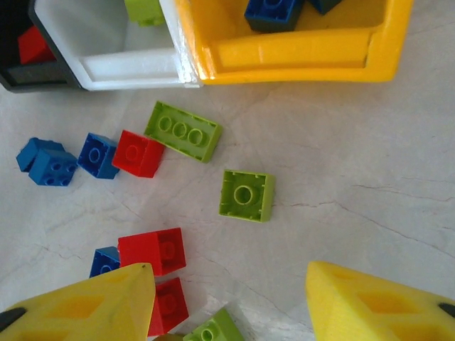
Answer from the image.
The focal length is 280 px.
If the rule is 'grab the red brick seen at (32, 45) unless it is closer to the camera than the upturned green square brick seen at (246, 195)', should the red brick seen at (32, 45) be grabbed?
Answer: yes
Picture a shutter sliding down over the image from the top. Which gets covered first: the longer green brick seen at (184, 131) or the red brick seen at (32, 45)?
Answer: the red brick
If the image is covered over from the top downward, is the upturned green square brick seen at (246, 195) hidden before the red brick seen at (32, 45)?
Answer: no
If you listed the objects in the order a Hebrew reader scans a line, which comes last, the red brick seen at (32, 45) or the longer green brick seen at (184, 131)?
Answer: the red brick
